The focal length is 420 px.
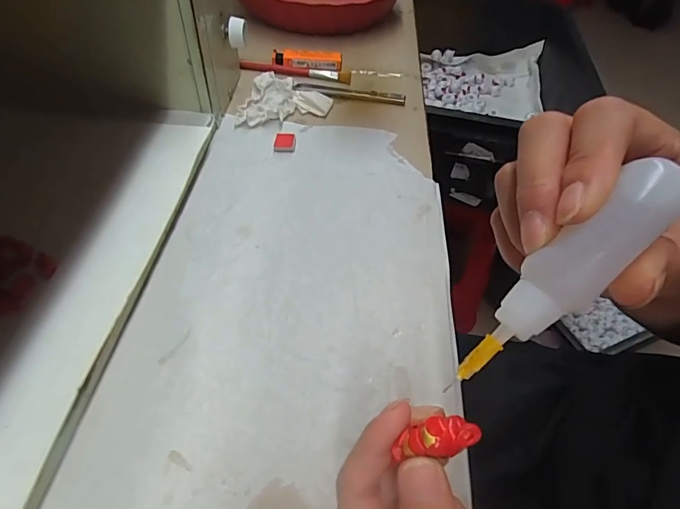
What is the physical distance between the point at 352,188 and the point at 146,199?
0.552ft

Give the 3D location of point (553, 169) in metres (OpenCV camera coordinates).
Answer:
(0.072, -0.029, 0.141)

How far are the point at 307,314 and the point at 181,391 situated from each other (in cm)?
8.8

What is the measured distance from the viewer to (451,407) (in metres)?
0.245

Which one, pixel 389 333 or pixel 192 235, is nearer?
pixel 389 333

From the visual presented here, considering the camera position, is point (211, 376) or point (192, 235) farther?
point (192, 235)

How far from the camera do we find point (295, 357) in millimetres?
262

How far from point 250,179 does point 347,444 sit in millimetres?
237

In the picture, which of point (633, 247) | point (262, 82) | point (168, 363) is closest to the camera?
point (633, 247)

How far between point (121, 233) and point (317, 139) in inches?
7.67

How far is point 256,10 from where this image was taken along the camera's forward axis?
550 mm

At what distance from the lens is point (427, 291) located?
293mm

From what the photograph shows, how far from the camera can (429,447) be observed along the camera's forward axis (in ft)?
0.480

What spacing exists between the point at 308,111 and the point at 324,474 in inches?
13.46

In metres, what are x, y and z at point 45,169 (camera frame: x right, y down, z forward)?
(-0.249, -0.072, 0.356)

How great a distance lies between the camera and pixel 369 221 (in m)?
0.341

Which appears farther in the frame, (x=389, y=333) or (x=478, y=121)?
(x=478, y=121)

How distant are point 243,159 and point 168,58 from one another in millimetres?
101

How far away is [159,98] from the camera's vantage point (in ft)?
1.249

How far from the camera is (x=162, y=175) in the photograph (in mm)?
345

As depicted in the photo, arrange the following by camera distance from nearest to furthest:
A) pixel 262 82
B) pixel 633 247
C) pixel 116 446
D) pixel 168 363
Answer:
pixel 633 247, pixel 116 446, pixel 168 363, pixel 262 82

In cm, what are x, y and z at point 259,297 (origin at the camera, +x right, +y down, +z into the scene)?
(-5.5, 2.9, 28.7)

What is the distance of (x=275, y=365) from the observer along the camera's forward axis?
10.14 inches
